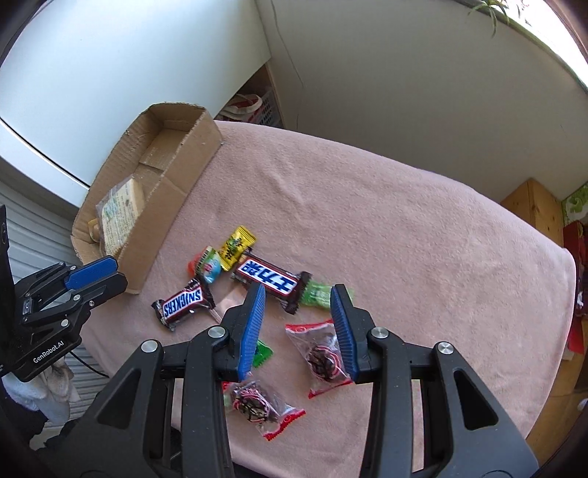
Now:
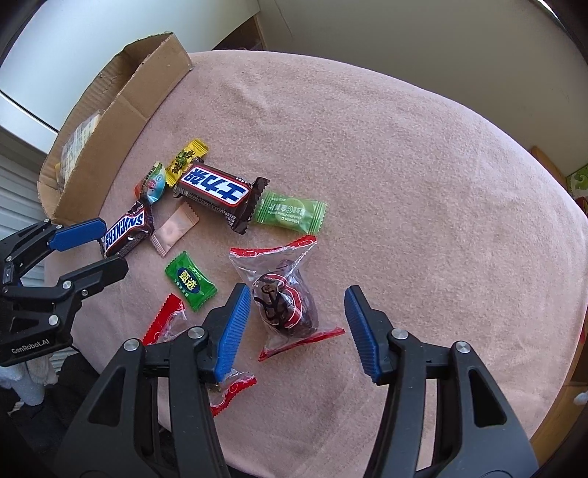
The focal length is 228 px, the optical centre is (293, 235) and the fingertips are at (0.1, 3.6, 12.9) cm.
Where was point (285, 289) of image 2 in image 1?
[329, 355]
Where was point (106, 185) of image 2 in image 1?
[152, 254]
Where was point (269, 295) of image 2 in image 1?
[319, 359]
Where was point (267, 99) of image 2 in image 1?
[302, 192]
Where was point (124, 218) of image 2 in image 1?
[184, 293]
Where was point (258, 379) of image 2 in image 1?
[306, 411]
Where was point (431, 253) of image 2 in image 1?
[426, 319]
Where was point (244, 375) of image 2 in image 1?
[296, 409]
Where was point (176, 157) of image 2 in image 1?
[226, 244]
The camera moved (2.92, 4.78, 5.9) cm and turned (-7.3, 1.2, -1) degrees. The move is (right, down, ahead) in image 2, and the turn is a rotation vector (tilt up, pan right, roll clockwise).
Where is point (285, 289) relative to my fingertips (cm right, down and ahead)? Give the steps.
In image 1: (329, 355)
Lens distortion: too large to triangulate
Depth ≈ 11.9 cm
Right of the camera = (x - centre x) · depth / focal length = (285 - 293) · 11.9 / 228 = -0.4 cm
Down from the camera = (y - centre y) · depth / focal length = (289 - 235) · 11.9 / 228 = 2.8 cm
From the fingertips = (right, down, depth) - fingertips = (-0.4, 2.8, 11.9) - (0.1, 3.6, 12.9) = (-0.5, -0.8, -1.0) cm
If I closed now, would that point be between the fingertips? yes
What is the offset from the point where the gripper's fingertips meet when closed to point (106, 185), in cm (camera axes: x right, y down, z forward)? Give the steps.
In image 1: (152, 254)
Lens distortion: too large to triangulate
Depth ≈ 18.9 cm
Right of the camera ≈ -21.5 cm
Down from the camera ≈ -5.7 cm
From the fingertips = (right, down, depth) - fingertips = (-21.5, -5.7, 18.9) - (0.1, 3.6, 12.9) = (-21.6, -9.3, 6.0) cm
If I closed now, would that point be between the fingertips? no
